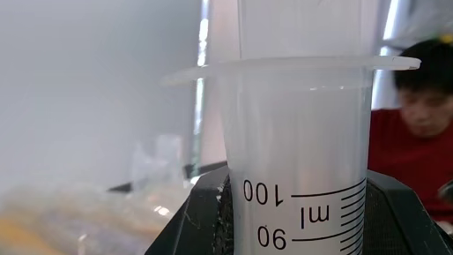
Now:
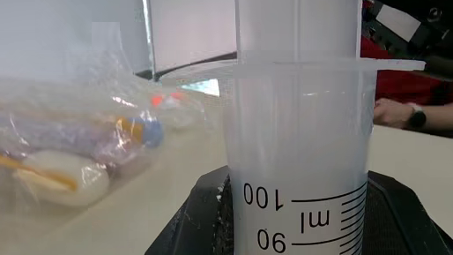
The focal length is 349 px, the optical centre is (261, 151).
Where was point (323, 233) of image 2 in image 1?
moved
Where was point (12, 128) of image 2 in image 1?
[90, 238]
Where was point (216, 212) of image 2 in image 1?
on the gripper
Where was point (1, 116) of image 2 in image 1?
[82, 225]
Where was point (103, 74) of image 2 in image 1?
[162, 184]
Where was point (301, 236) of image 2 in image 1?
moved
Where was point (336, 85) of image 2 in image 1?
moved
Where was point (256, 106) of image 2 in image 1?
moved
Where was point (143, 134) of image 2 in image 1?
hidden
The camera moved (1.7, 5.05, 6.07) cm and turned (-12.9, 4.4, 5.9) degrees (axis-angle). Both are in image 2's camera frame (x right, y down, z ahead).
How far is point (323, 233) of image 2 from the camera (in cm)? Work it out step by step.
Same point in image 1: it moved, so can't triangulate
Depth by eye ~ 7.5 cm
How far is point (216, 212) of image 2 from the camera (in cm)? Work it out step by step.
Same point in image 1: it moves with the camera, so can't triangulate
Depth by eye ~ 7.0 cm
